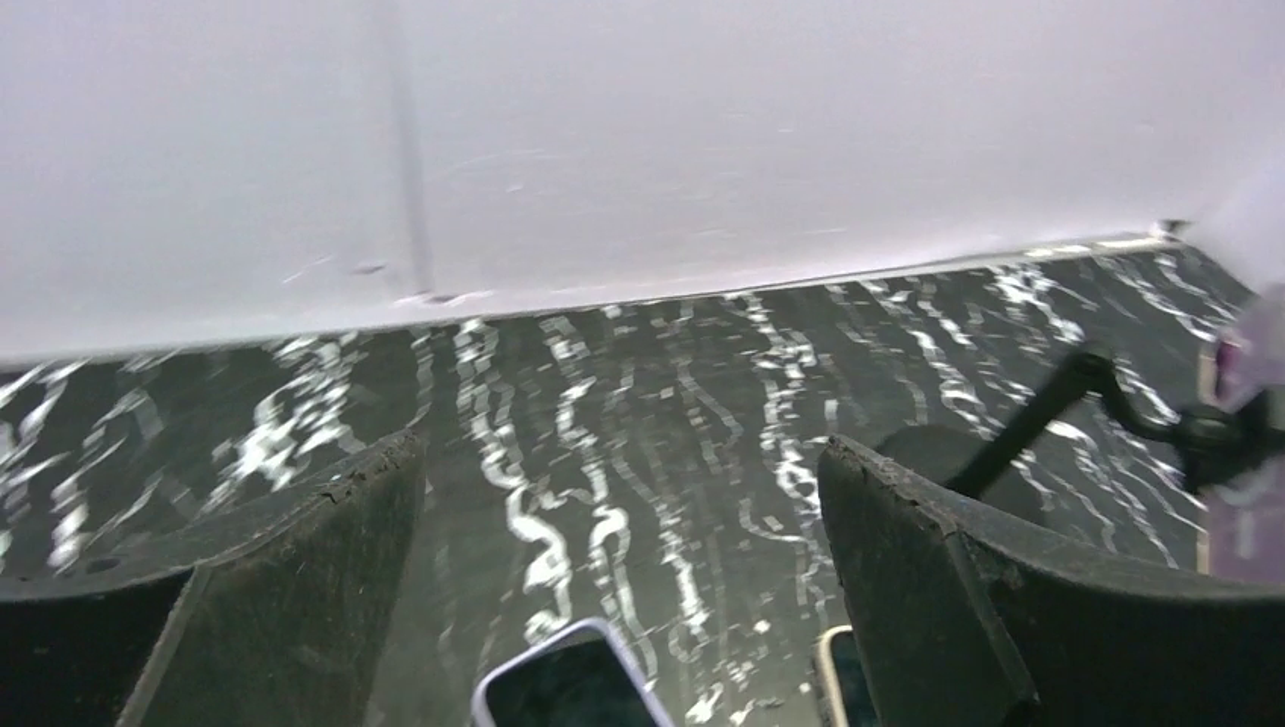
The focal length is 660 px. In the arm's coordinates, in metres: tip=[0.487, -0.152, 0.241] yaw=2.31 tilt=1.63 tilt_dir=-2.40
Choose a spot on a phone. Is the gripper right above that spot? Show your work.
Phone: at (569, 685)
Where the gripper would land: (567, 725)
Error right in the picture ≈ -0.001 m
Error up in the picture ≈ 0.016 m
Picture right, in the arm's axes = (cos(yaw), sin(yaw)) = (cos(2.31), sin(2.31)) = (-0.674, 0.739)
Picture up, in the arm's axes = (-sin(yaw), cos(yaw)) = (-0.739, -0.674)
Move = error right * picture right + error up * picture up = -0.001 * (-0.674, 0.739) + 0.016 * (-0.739, -0.674) = (-0.011, -0.012) m
New position = tip + move = (0.487, -0.152) + (-0.011, -0.012) = (0.476, -0.164) m
Length of the move = sqrt((-0.011)^2 + (-0.012)^2) = 0.016 m
Lined up (within 0.02 m)? 0.016 < 0.02, so yes
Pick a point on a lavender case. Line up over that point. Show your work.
Lavender case: at (587, 629)
Where the gripper would land: (567, 725)
Error right in the picture ≈ 0.007 m
Error up in the picture ≈ 0.042 m
Picture right, in the arm's axes = (cos(yaw), sin(yaw)) = (cos(2.31), sin(2.31)) = (-0.674, 0.739)
Picture up, in the arm's axes = (-sin(yaw), cos(yaw)) = (-0.739, -0.674)
Move = error right * picture right + error up * picture up = 0.007 * (-0.674, 0.739) + 0.042 * (-0.739, -0.674) = (-0.036, -0.023) m
New position = tip + move = (0.487, -0.152) + (-0.036, -0.023) = (0.451, -0.175) m
Length of the move = sqrt((-0.036)^2 + (-0.023)^2) = 0.043 m
Lined up before moving (within 0.02 m)? 0.043 >= 0.02, so no
